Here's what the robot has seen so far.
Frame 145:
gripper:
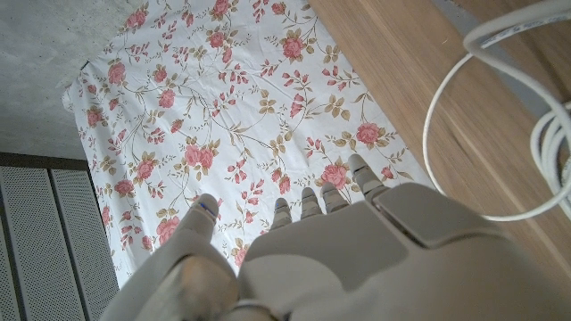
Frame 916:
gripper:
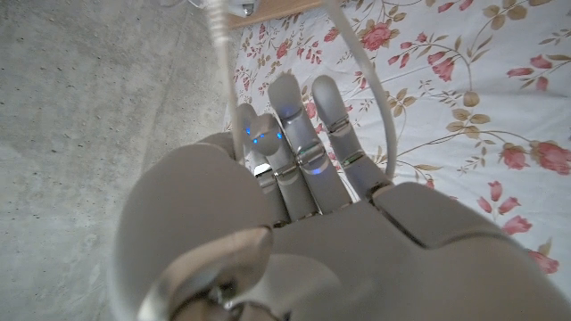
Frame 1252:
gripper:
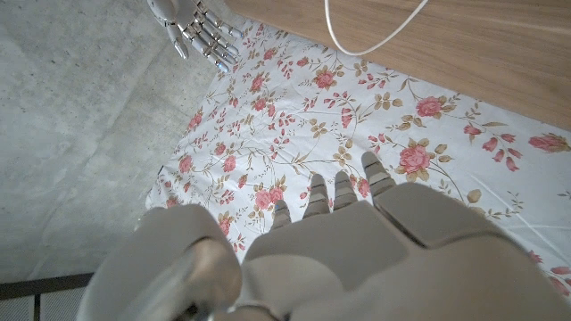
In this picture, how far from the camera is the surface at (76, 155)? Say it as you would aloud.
eighty-four centimetres

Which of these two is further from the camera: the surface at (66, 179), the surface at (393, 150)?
the surface at (66, 179)

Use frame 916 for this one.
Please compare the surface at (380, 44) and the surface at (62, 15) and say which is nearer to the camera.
the surface at (380, 44)

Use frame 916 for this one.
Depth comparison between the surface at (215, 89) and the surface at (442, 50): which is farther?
the surface at (215, 89)

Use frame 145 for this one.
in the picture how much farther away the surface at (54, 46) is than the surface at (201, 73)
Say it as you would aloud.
nineteen centimetres

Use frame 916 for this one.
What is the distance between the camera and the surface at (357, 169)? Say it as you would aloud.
twelve centimetres

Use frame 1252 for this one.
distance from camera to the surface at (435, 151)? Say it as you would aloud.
forty-two centimetres

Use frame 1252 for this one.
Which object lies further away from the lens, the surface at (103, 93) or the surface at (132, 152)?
the surface at (132, 152)

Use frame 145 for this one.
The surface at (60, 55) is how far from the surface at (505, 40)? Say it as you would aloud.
one hundred thirty-three centimetres

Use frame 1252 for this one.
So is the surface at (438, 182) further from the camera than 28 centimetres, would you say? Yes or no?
yes

